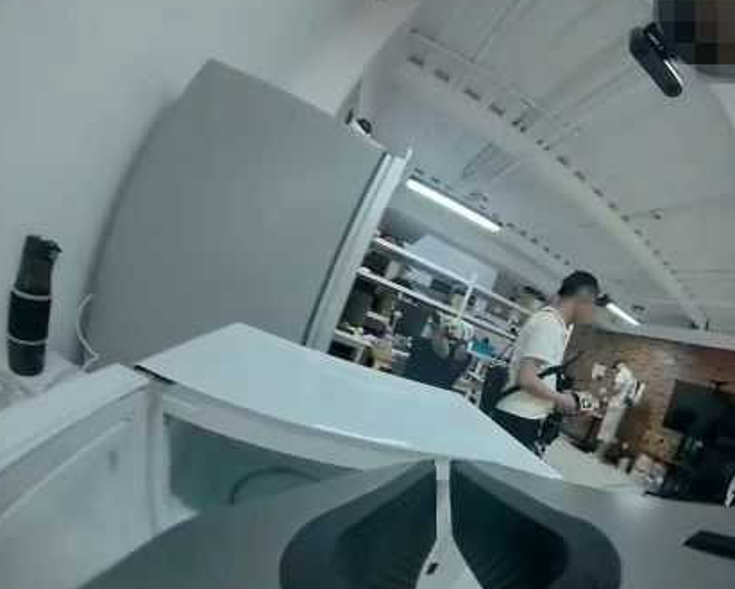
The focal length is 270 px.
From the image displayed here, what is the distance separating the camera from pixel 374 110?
1992 mm

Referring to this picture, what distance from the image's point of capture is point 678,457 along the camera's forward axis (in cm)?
165.4

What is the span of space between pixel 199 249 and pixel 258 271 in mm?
137

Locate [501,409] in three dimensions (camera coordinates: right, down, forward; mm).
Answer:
(625, 556, 1114)

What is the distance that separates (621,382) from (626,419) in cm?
83.9

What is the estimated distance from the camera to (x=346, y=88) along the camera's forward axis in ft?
3.922

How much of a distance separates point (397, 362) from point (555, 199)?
2332mm

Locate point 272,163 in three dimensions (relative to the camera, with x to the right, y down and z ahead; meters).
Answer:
(-0.216, -0.284, 0.589)

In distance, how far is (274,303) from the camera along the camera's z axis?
0.610 meters

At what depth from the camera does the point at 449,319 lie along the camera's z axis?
6.185 feet

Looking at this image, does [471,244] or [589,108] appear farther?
[471,244]

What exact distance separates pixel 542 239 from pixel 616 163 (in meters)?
1.841

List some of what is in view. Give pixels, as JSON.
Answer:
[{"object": "open microwave", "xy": [279, 401]}]

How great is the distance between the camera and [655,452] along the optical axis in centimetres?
212.3

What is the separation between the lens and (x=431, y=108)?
220.4 centimetres

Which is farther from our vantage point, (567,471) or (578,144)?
(567,471)

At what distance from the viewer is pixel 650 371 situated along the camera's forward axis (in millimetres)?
2764

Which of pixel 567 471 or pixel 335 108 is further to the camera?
pixel 567 471
